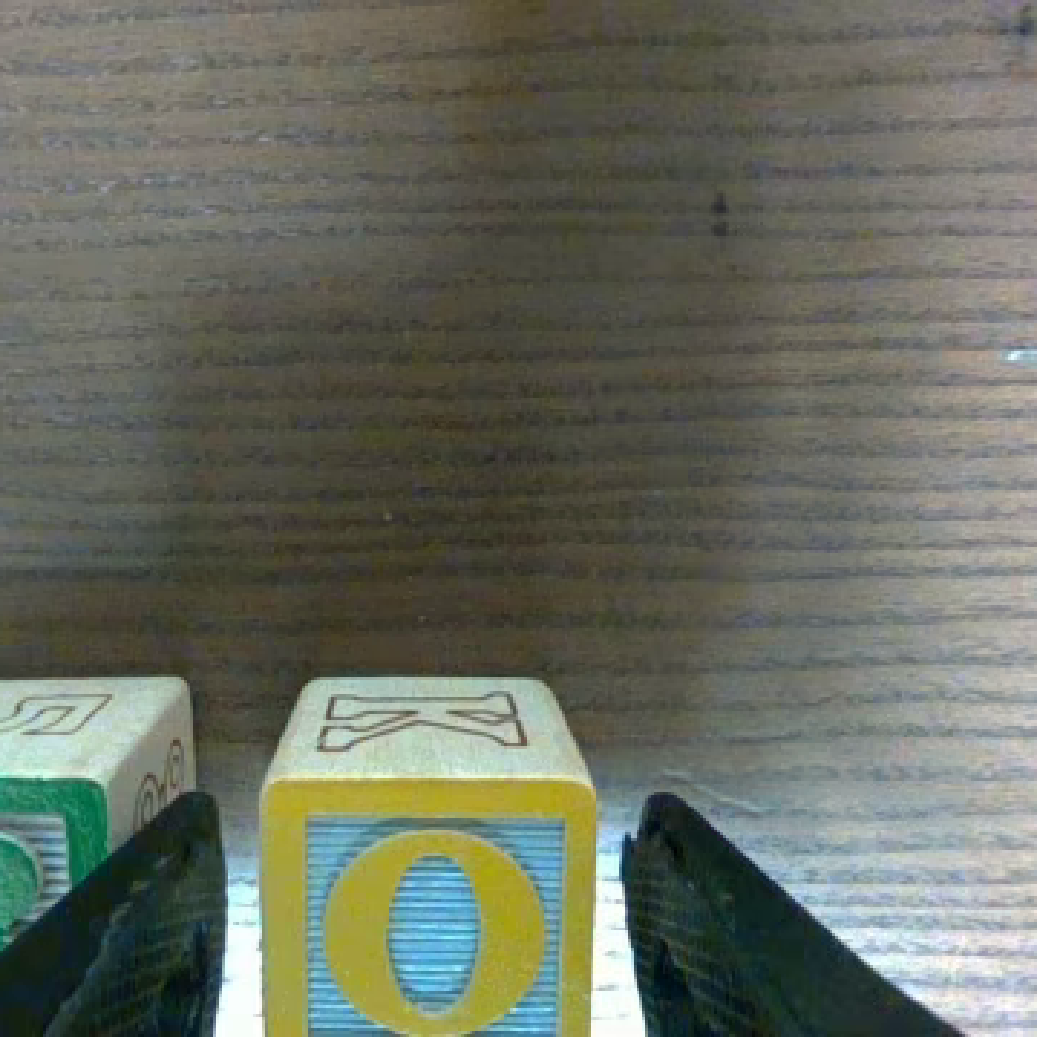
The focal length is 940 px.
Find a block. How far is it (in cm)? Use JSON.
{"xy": [427, 810], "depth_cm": 8.1}
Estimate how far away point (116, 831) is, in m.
0.084
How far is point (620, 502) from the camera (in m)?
0.107
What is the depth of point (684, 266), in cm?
10.4
